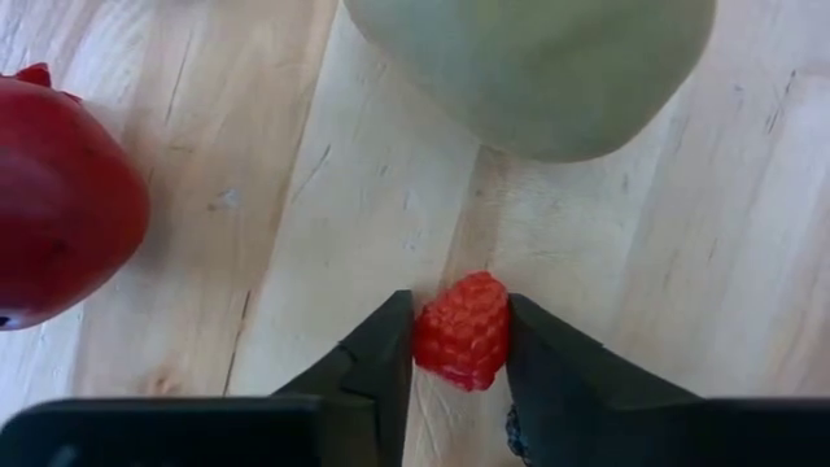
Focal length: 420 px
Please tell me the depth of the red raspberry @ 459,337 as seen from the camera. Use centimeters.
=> 9.4
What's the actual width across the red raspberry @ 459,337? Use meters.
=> 0.021
